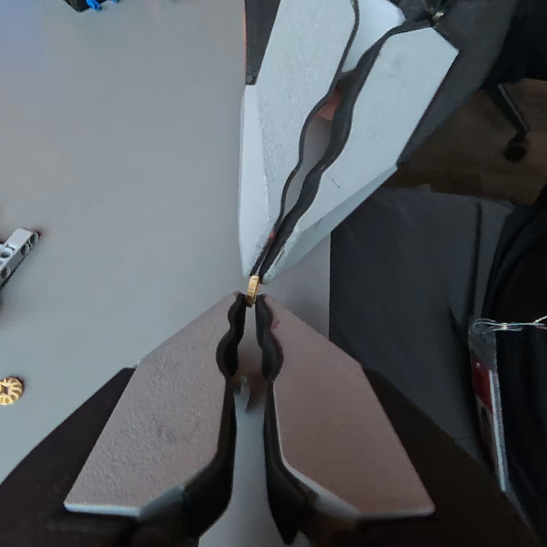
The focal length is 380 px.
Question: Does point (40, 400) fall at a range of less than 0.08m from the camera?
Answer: No.

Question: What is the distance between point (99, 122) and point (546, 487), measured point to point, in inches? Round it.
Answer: 15in.

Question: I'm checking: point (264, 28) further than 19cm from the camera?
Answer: No.

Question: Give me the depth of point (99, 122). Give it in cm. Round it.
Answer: 26cm.

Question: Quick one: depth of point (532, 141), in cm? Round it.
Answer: 133cm.

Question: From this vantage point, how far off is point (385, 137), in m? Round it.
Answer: 0.15m.

